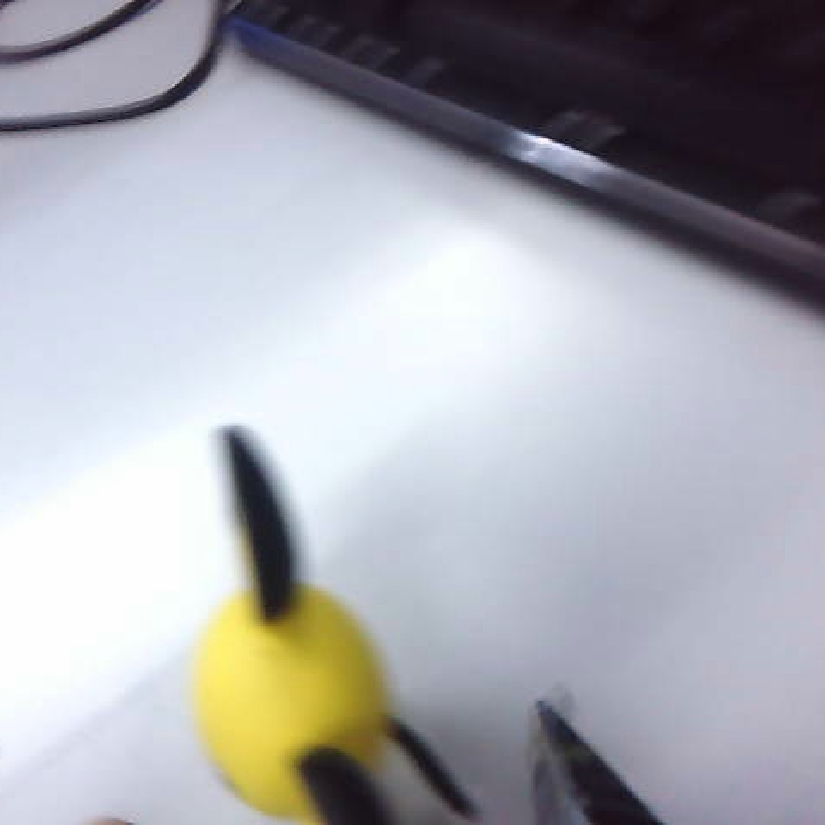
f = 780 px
[INFO] Euclidean distance to the doll at (x=286, y=690) from fingertips: 16 millimeters
